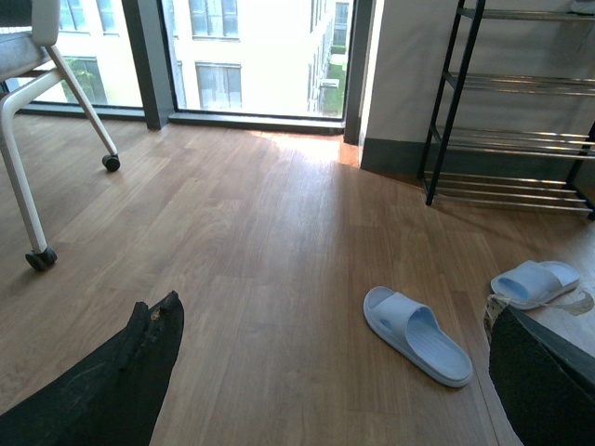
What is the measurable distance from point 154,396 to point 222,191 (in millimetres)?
1121

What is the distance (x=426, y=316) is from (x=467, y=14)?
768 mm

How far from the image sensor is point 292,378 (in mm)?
639

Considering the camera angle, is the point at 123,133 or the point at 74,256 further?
the point at 123,133

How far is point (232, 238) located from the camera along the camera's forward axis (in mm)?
967

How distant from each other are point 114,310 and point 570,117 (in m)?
1.411

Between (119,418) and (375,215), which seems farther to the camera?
(375,215)

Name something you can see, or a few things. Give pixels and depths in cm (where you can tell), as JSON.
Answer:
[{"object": "white wheeled chair", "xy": [22, 178], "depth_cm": 79.9}, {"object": "shoe rack", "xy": [511, 139]}]

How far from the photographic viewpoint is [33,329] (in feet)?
2.334

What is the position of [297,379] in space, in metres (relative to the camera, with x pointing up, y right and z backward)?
(-0.261, 0.000, -0.637)

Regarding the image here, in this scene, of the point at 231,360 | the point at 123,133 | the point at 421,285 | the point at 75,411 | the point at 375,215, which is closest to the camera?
the point at 75,411

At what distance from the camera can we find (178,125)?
1682 mm

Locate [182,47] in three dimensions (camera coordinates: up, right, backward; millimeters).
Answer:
(807, -511, -1647)

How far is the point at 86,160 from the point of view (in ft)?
4.447

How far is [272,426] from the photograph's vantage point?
574mm

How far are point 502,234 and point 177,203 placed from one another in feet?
3.065

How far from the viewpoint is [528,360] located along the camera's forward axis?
8.1 cm

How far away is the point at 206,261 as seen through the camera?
2.902 feet
